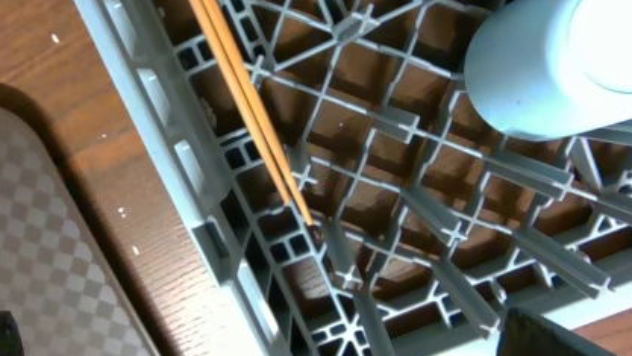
**Question:** Find the depth of the point at (x=93, y=271). Give it in centimetres. Number only.
**Answer:** 32.3

**Question:** distance from camera to the point at (x=223, y=234) (centimetres)? Number only.
**Answer:** 24.1

**Question:** Along the viewing direction, how far away is the point at (x=458, y=161) (centimetres)? Number only.
**Answer:** 32.2

